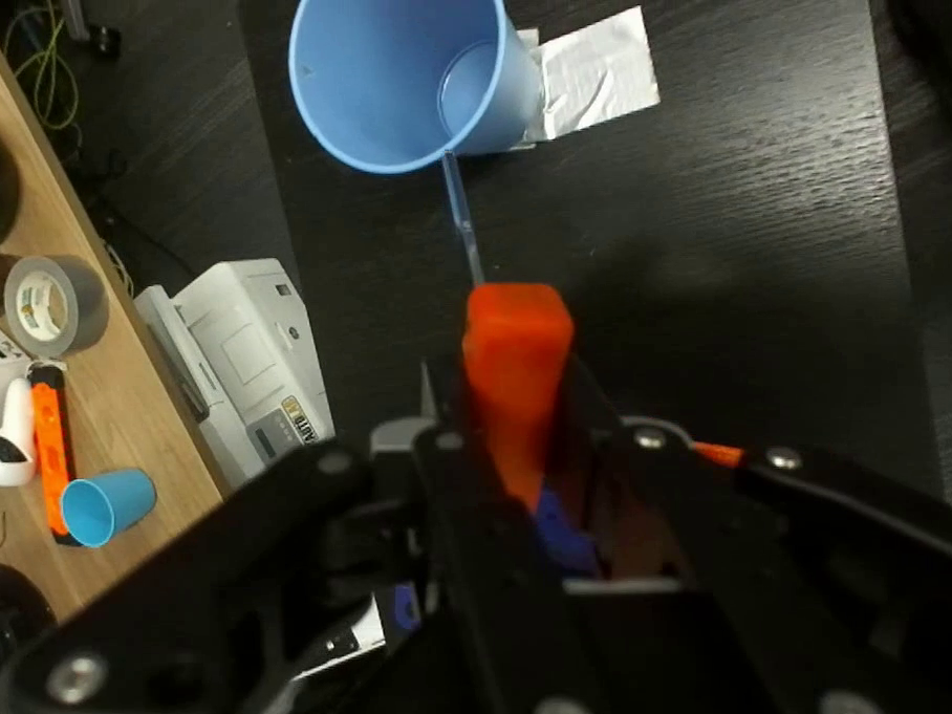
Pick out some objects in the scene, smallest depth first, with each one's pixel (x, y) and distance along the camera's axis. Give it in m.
1. blue plastic cup: [384, 86], 0.376 m
2. silver duct tape piece: [596, 73], 0.395 m
3. blue plastic cup: [96, 509], 0.878 m
4. duct tape roll: [56, 306], 0.881 m
5. orange utility knife: [55, 461], 0.940 m
6. white printer: [238, 341], 1.533 m

